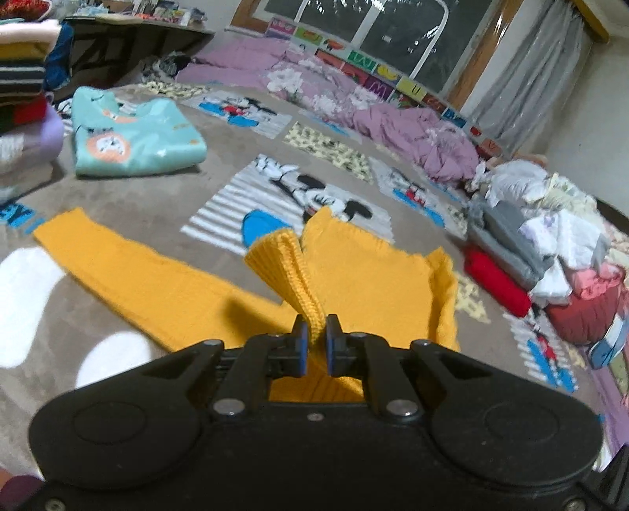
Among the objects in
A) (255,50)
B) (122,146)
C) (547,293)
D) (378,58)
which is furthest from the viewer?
(378,58)

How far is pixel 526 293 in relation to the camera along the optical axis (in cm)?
55.3

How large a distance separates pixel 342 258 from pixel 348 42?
167.9 cm

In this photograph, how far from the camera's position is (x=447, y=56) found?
1.426 m

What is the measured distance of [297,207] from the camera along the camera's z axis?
1.535 ft

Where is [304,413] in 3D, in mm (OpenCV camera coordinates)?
(-3, 37, 61)

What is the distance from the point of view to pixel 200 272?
0.250m

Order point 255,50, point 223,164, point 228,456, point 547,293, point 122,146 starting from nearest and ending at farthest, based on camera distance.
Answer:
point 228,456
point 122,146
point 223,164
point 547,293
point 255,50

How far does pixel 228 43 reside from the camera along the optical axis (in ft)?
4.441

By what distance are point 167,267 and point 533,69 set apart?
226.1 centimetres

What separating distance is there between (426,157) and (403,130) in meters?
0.195

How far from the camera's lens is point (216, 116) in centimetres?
67.5

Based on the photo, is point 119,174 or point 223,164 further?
point 223,164

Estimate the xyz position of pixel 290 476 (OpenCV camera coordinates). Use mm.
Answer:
(-5, 41, 42)

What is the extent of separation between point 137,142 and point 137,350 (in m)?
0.288

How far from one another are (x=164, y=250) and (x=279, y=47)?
60.61 inches

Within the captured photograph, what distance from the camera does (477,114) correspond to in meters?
1.574

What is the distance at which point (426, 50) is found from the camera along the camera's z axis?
1.391m

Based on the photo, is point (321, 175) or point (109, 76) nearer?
point (321, 175)

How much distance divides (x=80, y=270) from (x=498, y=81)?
2177 millimetres

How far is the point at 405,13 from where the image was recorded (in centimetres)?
126.9

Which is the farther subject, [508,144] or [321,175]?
[508,144]

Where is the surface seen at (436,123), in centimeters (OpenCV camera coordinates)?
(71.5, -77.3, 151.5)
